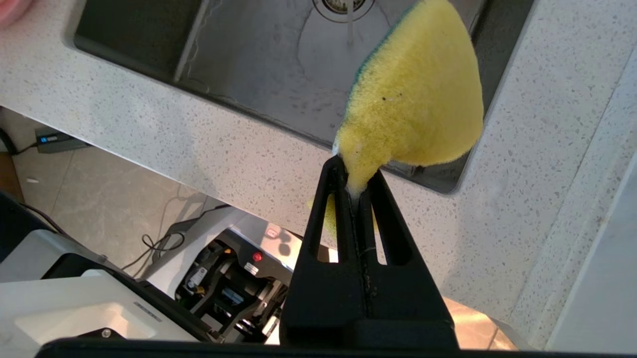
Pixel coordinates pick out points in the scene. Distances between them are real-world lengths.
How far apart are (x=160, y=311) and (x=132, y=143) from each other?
23.1cm

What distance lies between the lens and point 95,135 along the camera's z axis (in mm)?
389

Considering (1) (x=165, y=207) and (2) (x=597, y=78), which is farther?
(1) (x=165, y=207)

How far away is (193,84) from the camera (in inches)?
23.42

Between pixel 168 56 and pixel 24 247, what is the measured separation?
357mm

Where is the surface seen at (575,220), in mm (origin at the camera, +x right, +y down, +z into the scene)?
(250, 39, 309)

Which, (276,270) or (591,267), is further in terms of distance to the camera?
(276,270)

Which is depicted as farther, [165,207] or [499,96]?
[165,207]

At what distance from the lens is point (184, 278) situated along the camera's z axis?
1.073 metres

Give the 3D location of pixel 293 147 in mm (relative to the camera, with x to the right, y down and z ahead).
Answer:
(-29, -38, 363)

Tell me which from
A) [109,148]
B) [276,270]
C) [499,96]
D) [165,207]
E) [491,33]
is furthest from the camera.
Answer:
[165,207]

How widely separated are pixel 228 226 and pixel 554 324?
3.053 feet

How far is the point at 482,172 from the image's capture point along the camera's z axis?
0.339m

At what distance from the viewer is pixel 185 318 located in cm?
46.4

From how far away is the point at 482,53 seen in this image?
1.486 ft

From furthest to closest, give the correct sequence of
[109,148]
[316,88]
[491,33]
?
[316,88] > [491,33] > [109,148]

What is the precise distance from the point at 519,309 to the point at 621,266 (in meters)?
0.100

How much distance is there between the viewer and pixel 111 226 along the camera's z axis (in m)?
1.380

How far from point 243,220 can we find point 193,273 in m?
0.254

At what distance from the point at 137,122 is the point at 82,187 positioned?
1326 millimetres

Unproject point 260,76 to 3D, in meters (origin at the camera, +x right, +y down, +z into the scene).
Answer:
(-0.111, -0.194, 0.593)

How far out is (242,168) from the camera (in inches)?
14.57

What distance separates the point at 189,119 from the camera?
0.376 m
